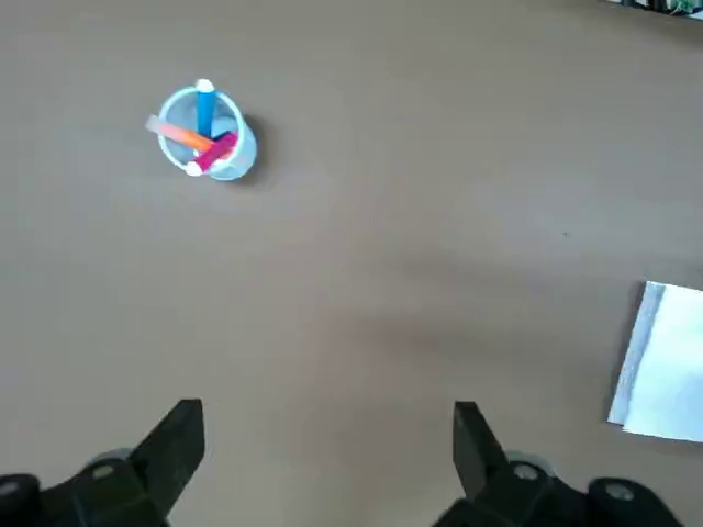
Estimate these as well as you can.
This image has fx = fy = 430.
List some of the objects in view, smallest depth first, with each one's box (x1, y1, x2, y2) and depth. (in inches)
1. blue marker: [196, 79, 216, 138], 16.9 in
2. pink marker: [186, 133, 237, 177], 17.0 in
3. orange marker: [146, 115, 214, 152], 17.1 in
4. light blue cup: [157, 87, 257, 181], 18.0 in

